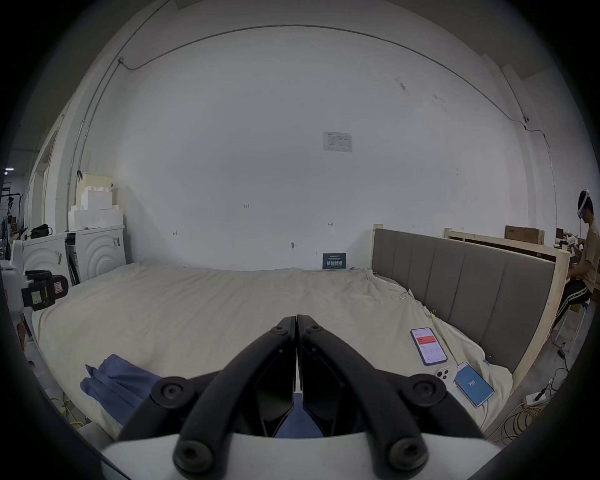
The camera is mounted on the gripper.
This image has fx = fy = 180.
[INFO] less depth (the surface at (190, 177) vs the surface at (387, 287)): the surface at (387, 287)
[INFO] the surface at (305, 245) camera range: 50.3 in
[INFO] the surface at (199, 156) z distance from camera: 45.8 in
[INFO] estimated depth of the surface at (272, 129): 45.7 in
[INFO] lens-to-surface at (365, 188) distance: 48.8 in
[INFO] spatial distance the surface at (365, 188) to the surface at (305, 245): 24.4 in
[INFO] estimated depth of the surface at (249, 129): 45.4 in
[INFO] Euclidean the surface at (387, 287)–the surface at (199, 156): 61.8 in
